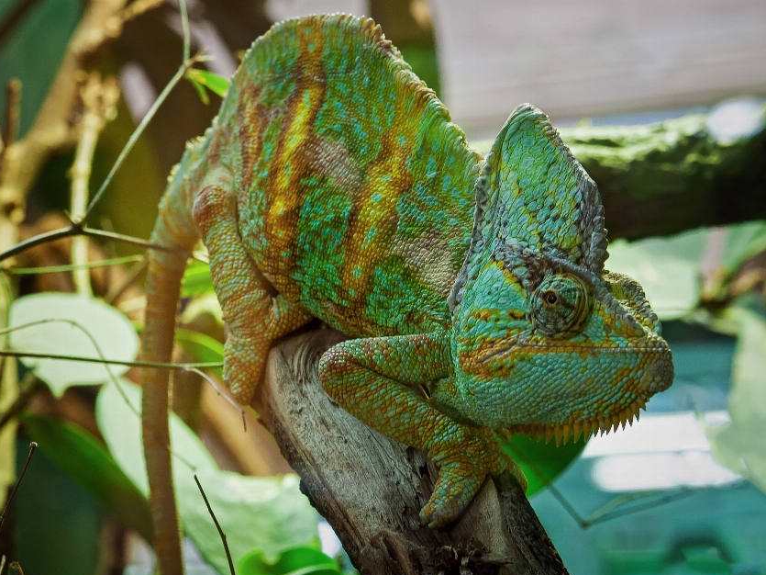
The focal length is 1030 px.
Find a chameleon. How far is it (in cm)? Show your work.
Position in the image: (399, 263)
Edges: (188, 143), (642, 400)
Apparent span = √((642 - 188)² + (400 - 143)²) = 522 px
Physical span ≈ 15.5 cm
Distance = focal length · physical span / apparent span = 1030 · 15.5 / 522 = 30.6 cm
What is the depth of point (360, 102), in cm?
32.3
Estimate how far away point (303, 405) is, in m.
0.309
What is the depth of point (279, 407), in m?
0.314
